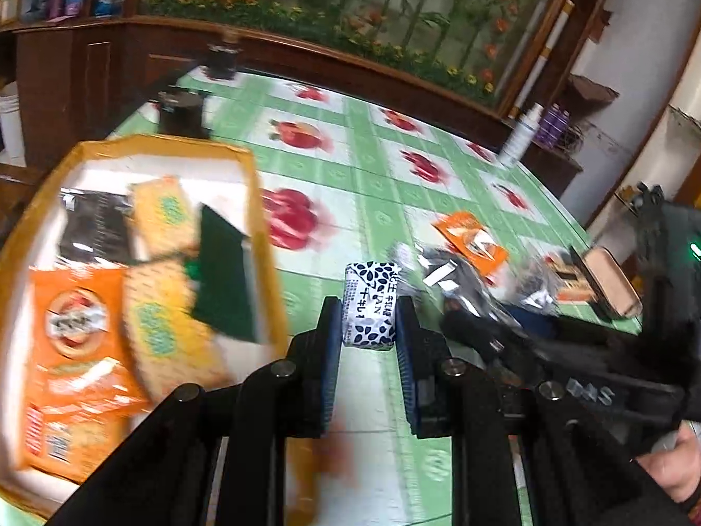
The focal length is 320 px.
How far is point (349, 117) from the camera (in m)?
0.57
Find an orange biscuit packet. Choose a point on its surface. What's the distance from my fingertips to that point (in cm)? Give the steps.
Where the fingertips would meet: at (368, 305), depth ≈ 13.1 cm
Orange biscuit packet: at (462, 229), depth ≈ 37.9 cm
Ahead = object depth − fingertip depth = 37.9 − 13.1 = 24.8 cm
Right of the fingertips ≈ 11.4 cm
Down from the fingertips ≈ -2.5 cm
Total distance = √(ahead² + right² + down²) = √(24.8² + 11.4² + (-2.5)²) = 27.4 cm
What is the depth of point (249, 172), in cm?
26.9
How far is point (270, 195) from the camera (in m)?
0.32
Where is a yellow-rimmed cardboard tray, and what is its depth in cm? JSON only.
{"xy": [218, 175], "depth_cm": 28.5}
